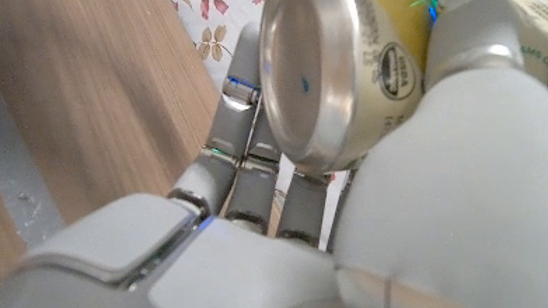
<question>I'd like the distance from the camera to the bottle seen at 348,59. Answer in a sentence.</question>
<answer>The depth is 8 centimetres.</answer>
<question>is the surface at 489,46 behind the surface at 7,119 depth-wise</question>
<answer>No.</answer>
<question>Measure the surface at 67,136 to the bottle seen at 348,59, straight line. Tell me briefly.</question>
<answer>Roughly 17 centimetres.</answer>
<question>The surface at 67,136 — depth? Tell me briefly.</question>
<answer>Somewhere near 18 centimetres.</answer>
<question>Can you estimate how far the surface at 121,227 is from the surface at 7,119? Answer in a sentence.</question>
<answer>The distance is about 13 centimetres.</answer>
<question>Taking depth into account, what's the distance between the surface at 4,220 and the surface at 489,46? Answer in a sentence.</question>
<answer>The distance is about 18 centimetres.</answer>
